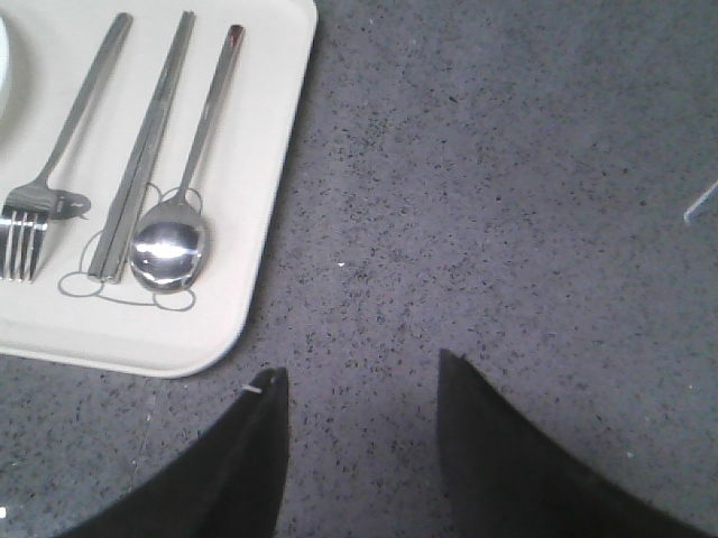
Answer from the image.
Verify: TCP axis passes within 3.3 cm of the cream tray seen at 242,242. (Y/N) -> N.
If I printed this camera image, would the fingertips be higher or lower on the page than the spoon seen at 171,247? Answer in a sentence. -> In the camera image, the fingertips appear lower than the spoon seen at 171,247.
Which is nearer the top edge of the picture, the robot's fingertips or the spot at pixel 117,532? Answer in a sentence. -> The robot's fingertips are closer to the top edge than the spot at pixel 117,532.
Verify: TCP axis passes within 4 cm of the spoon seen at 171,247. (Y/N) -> N.
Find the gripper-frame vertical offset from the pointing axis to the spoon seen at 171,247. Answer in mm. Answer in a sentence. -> In the gripper frame, the vertical correction needed to align with the spoon seen at 171,247 is 25 mm down.
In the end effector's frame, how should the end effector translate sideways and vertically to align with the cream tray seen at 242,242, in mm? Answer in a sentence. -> To line the gripper up with the cream tray seen at 242,242 in its own frame, it should move 64 mm to the left and 25 mm down.
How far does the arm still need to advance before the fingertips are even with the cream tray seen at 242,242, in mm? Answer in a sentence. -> The forward offset of the cream tray seen at 242,242 from the gripper's fingertips along the gripper's pointing direction is 179 mm.
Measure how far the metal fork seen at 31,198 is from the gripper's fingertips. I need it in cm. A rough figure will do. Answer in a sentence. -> From the end effector fingertips to the metal fork seen at 31,198 it is 25 cm.
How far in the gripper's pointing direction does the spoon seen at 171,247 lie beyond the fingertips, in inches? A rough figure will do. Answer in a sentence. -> Projected onto the approach axis, the distance from the fingertips to the spoon seen at 171,247 comes to 7 in.
